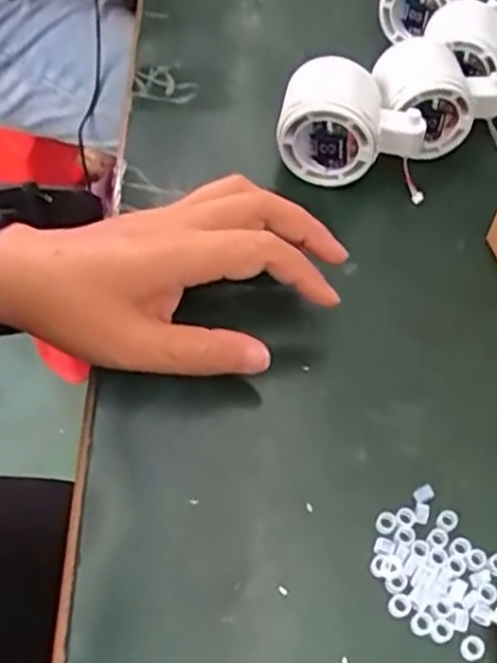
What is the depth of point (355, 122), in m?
0.400
